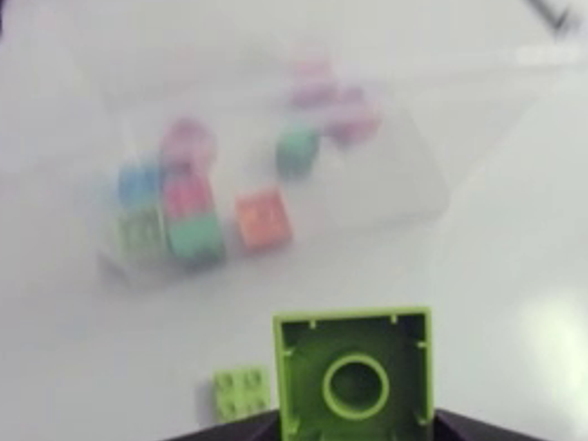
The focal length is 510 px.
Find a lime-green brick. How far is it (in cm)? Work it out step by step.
Position in the image: (354, 386)
Opposite edges: (279, 391), (431, 383)
Span in pixels = sqrt((431 - 279)**2 + (391 - 383)**2) = 152 px
Real span ~ 3.2 cm
Distance from the camera = focal length * real span / span in pixels = 510 * 3.2 / 152 = 10.7 cm
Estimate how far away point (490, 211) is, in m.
0.359
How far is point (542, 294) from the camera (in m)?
0.337
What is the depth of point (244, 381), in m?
0.275
